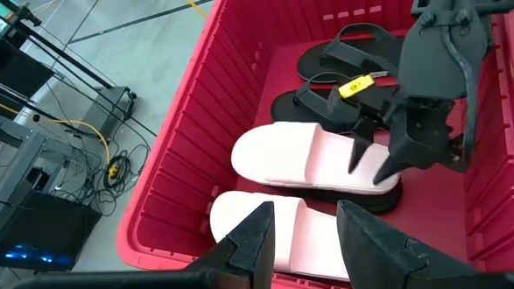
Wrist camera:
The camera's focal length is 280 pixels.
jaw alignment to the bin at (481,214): 23.7 centimeters right, 12.5 centimeters down
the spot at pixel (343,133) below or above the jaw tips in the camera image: above
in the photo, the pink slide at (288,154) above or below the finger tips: above
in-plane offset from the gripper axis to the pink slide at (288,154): 0.2 centimeters right, 8.4 centimeters down
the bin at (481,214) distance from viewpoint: 34.6 centimeters
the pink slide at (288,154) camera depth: 43.3 centimeters
